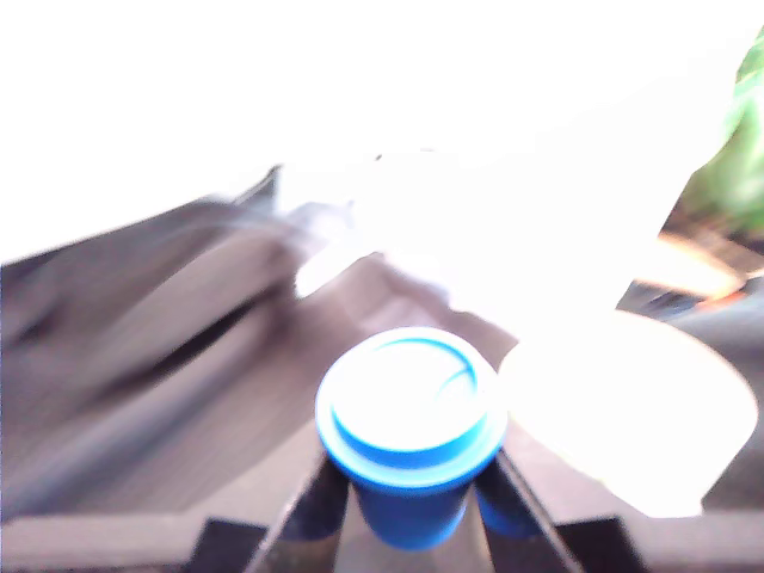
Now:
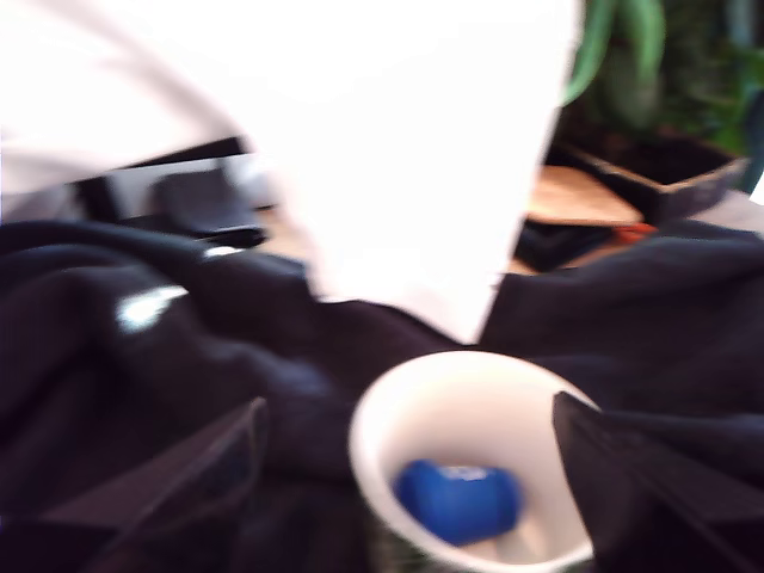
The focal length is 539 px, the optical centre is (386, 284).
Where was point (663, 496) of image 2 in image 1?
on the gripper
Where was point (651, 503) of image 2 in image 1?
on the gripper
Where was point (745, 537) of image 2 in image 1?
on the gripper
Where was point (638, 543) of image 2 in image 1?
on the gripper
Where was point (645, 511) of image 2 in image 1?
on the gripper
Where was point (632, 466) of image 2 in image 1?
on the gripper
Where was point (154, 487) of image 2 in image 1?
on the gripper
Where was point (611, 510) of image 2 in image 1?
on the gripper
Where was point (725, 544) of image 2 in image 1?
on the gripper
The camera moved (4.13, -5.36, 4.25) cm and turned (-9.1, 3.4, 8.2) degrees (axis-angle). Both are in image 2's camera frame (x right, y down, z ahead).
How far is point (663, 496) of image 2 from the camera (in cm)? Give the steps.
In image 1: it moves with the camera, so can't triangulate
Estimated depth ~ 8.6 cm
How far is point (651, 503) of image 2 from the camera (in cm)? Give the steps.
In image 1: it moves with the camera, so can't triangulate
Estimated depth ~ 9.0 cm
